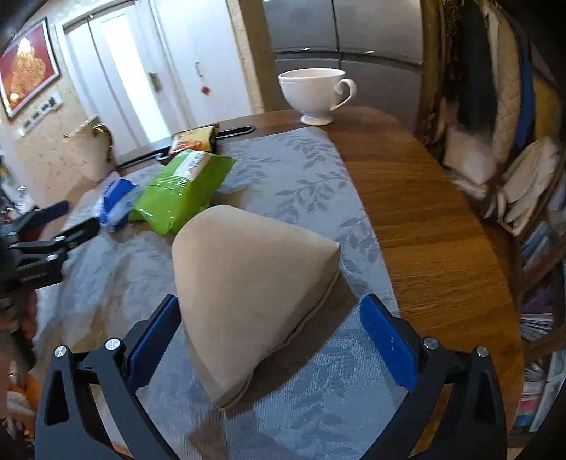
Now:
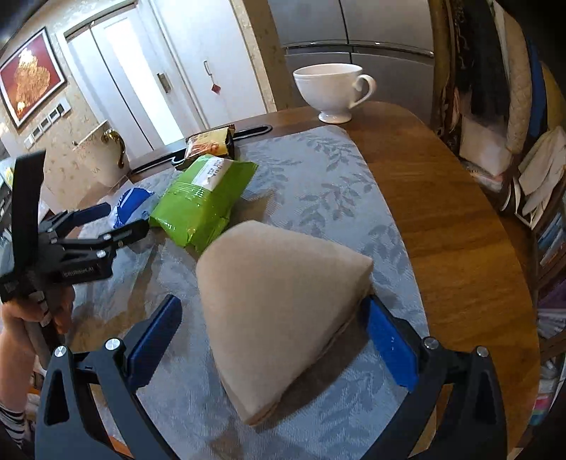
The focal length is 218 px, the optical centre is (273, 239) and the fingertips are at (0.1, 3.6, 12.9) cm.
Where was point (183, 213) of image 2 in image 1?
[164, 203]
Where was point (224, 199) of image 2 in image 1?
[204, 189]
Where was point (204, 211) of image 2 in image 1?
[184, 200]
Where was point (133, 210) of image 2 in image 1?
[117, 201]
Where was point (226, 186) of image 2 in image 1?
[206, 177]
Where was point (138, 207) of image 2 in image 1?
[122, 197]
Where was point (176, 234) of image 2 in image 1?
[157, 223]
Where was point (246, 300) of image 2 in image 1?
[218, 279]
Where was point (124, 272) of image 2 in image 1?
[105, 262]
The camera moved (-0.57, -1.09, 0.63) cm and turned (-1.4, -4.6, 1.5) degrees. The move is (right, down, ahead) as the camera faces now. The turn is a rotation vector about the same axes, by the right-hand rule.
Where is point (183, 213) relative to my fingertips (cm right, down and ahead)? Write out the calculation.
In image 1: (164, 203)
Lens distortion: too large to triangulate
Depth ≈ 15.1 cm
Right of the camera ≈ -6.7 cm
Down from the camera ≈ -1.9 cm
From the fingertips = (right, down, depth) - fingertips = (-6.7, -1.9, 15.1) - (0.1, 3.6, 12.9) = (-6.8, -5.5, 2.2) cm
Between the fingers? no
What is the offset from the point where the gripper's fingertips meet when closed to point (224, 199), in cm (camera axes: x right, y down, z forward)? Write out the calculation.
In image 1: (204, 189)
Lens distortion: too large to triangulate
Depth ≈ 15.4 cm
Right of the camera ≈ -3.6 cm
Down from the camera ≈ -2.9 cm
From the fingertips = (right, down, depth) - fingertips = (-3.6, -2.9, 15.4) - (0.1, 3.6, 12.9) = (-3.7, -6.5, 2.5) cm
Between the fingers? no
